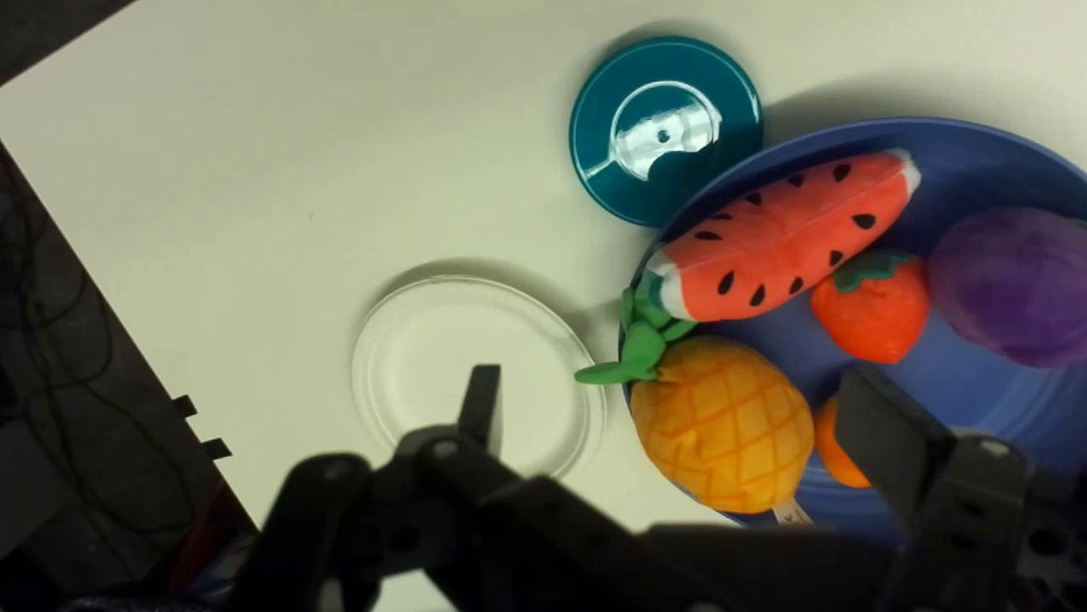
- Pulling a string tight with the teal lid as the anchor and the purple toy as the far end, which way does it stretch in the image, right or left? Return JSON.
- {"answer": "right"}
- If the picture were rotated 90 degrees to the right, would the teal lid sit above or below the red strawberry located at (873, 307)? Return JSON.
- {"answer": "above"}
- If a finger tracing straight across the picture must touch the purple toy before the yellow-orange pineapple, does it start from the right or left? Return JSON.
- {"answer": "right"}
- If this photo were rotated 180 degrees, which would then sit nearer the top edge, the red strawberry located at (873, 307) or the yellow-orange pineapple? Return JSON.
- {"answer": "the yellow-orange pineapple"}
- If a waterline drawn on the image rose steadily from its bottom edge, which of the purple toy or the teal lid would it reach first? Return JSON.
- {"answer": "the purple toy"}
